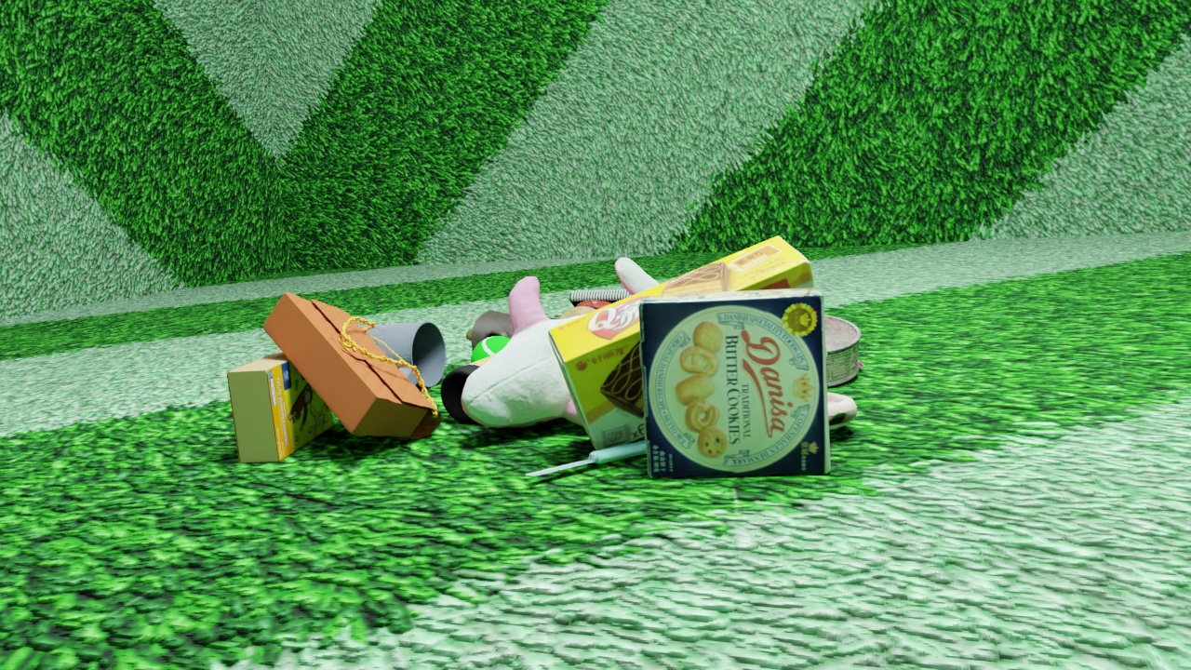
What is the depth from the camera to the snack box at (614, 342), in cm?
76.1
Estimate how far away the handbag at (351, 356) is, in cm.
85.6
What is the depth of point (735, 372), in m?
0.662
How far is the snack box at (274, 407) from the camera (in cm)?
86.1
